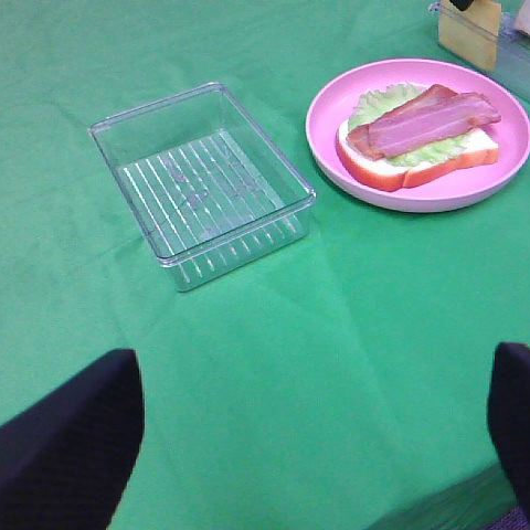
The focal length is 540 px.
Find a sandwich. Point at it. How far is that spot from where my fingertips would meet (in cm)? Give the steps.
Where the fingertips would meet: pixel (313, 384), depth ≈ 12.1 cm
Sandwich: pixel (407, 135), depth ≈ 50.4 cm
Ahead = object depth - fingertip depth = 50.4 - 12.1 = 38.3 cm
Right of the fingertips ≈ 8.7 cm
Down from the fingertips ≈ -12.9 cm
Straight-line distance = sqrt(ahead^2 + right^2 + down^2) = sqrt(38.3^2 + 8.7^2 + (-12.9)^2) = 41.3 cm
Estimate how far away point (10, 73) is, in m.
0.643
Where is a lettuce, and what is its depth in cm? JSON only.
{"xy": [375, 102], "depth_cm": 54.4}
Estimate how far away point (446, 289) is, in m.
0.430
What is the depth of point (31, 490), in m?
0.076
